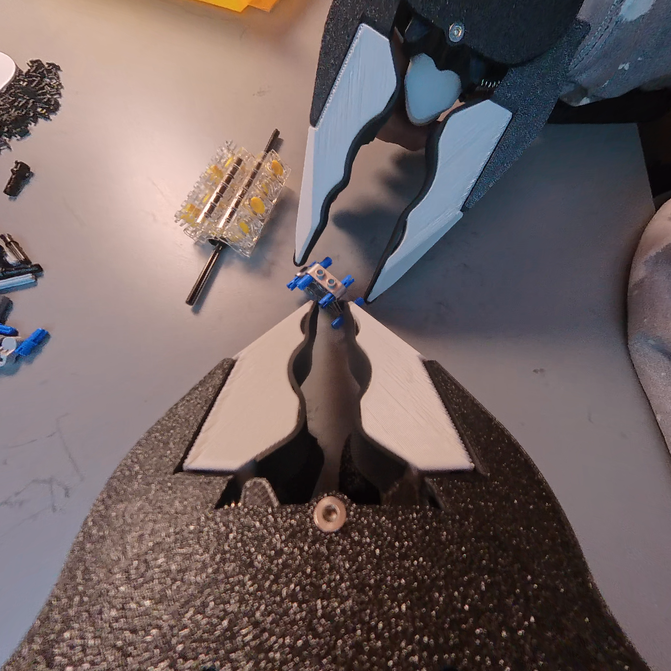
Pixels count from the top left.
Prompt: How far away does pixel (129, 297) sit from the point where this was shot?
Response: roughly 16.7 centimeters

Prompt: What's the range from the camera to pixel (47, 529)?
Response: roughly 12.7 centimeters

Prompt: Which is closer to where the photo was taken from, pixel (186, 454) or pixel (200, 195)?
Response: pixel (186, 454)

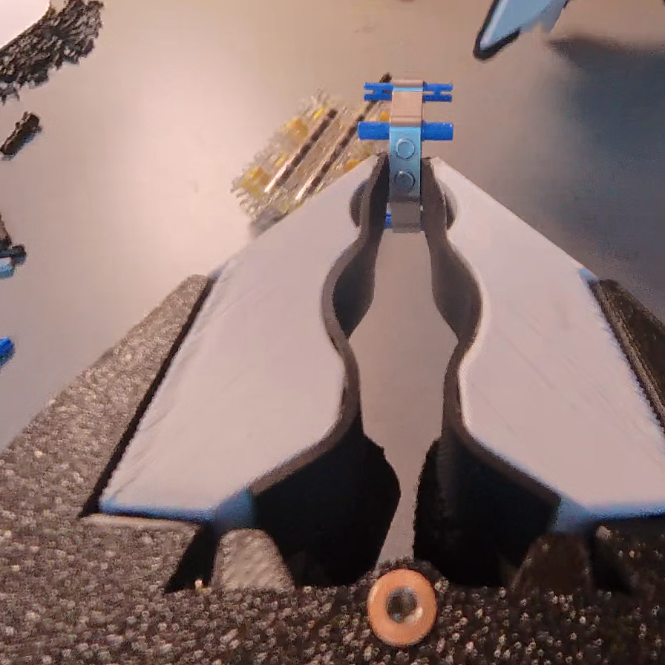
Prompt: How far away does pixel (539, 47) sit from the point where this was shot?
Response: roughly 29.3 centimeters

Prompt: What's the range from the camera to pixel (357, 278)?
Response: roughly 10.2 centimeters

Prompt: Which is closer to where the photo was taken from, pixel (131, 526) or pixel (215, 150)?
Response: pixel (131, 526)

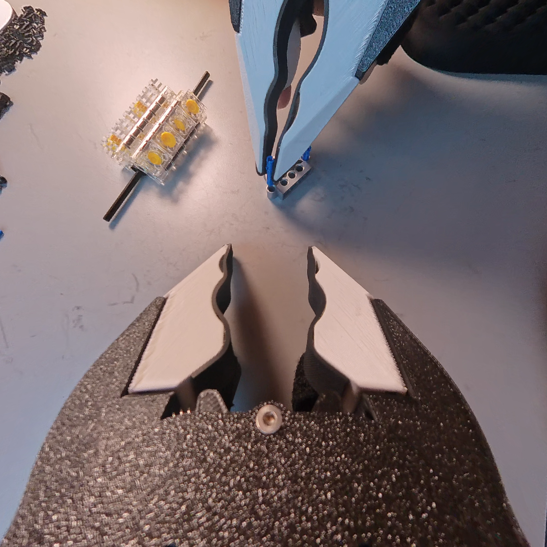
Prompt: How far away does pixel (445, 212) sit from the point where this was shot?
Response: roughly 16.1 centimeters

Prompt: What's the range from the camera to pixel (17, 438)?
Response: roughly 13.0 centimeters

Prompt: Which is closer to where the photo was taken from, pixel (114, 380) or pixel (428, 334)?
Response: pixel (114, 380)

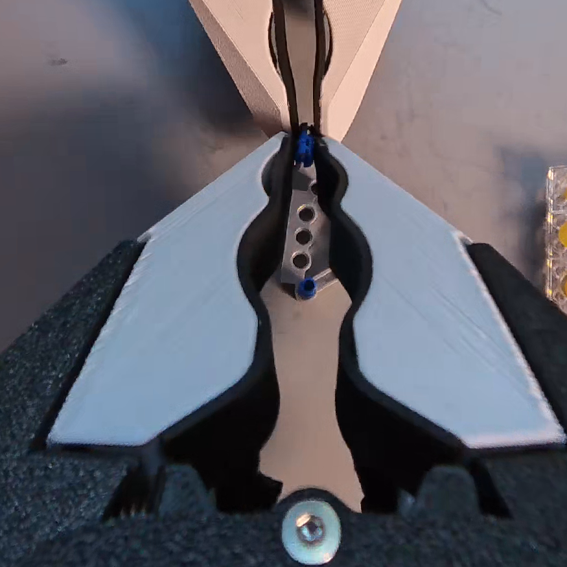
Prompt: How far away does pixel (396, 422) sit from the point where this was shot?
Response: roughly 7.1 centimeters

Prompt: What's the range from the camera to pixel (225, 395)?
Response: roughly 7.3 centimeters

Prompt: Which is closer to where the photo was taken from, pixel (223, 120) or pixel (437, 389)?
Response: pixel (437, 389)

